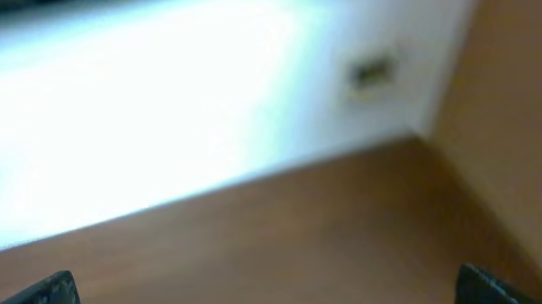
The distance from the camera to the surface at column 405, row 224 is 67.6 centimetres.
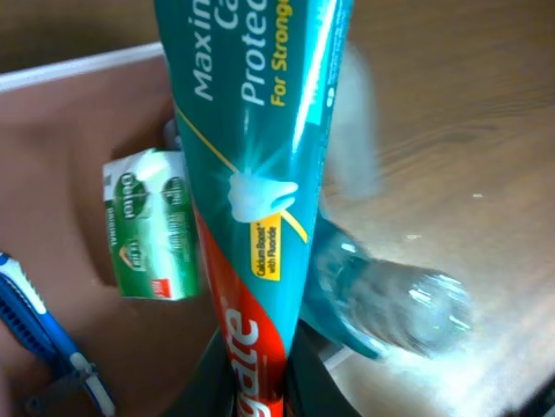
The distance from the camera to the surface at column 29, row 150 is 22.3 centimetres.
